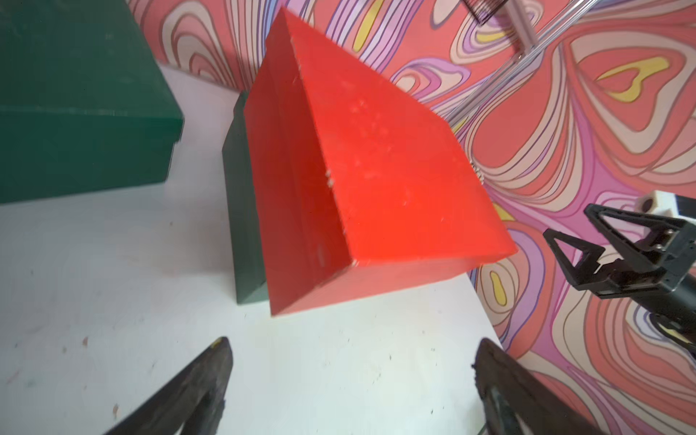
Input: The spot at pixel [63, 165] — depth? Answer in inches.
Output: Depth: 9.0 in.
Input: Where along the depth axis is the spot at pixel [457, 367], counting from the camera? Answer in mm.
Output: It's 513 mm away.
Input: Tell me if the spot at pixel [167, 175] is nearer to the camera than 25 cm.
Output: no
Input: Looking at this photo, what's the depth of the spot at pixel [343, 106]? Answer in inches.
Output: 8.6 in or so.
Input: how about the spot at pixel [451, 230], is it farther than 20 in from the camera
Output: no
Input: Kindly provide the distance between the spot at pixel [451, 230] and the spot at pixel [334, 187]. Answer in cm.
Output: approx 14.7 cm
